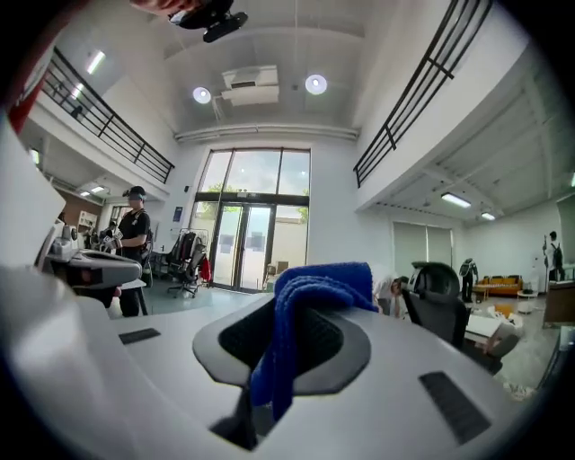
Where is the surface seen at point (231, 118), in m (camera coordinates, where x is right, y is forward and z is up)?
(-1.930, 3.688, 3.739)

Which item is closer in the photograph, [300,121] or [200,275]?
[200,275]

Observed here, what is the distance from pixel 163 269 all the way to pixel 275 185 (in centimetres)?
398.2

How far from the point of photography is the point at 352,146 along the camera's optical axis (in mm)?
3610

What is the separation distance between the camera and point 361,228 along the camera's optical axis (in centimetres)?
320.1

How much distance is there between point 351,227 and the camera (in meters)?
3.213

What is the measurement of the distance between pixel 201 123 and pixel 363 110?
5210mm

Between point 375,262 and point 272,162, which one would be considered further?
point 272,162

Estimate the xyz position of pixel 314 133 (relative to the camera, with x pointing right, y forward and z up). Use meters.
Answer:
(0.786, 3.498, 2.784)

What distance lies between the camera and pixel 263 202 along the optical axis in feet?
12.011

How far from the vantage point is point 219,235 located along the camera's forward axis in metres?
3.557

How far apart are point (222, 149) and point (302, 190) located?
3207 mm

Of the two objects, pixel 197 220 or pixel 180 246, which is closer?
pixel 180 246

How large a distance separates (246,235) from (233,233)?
15.54 inches

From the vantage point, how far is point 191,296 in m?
2.368

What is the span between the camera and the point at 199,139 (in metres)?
3.719

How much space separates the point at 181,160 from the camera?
3.753m

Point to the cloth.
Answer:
[286,328]
